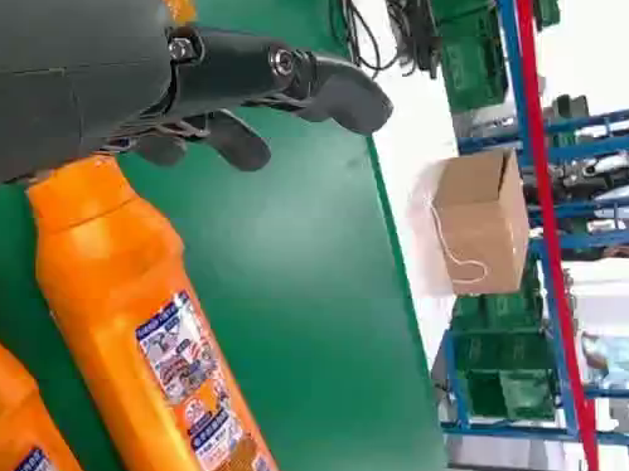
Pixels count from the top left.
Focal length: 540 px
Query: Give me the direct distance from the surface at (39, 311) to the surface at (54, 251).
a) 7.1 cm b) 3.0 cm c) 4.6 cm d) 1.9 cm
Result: c
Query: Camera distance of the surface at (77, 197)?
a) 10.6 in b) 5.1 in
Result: a
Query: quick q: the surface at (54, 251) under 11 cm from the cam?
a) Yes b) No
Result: b
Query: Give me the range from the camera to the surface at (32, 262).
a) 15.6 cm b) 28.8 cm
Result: b
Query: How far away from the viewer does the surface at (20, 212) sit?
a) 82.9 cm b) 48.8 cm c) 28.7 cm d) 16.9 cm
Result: c
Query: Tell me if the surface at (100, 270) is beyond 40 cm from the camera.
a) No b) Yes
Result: a
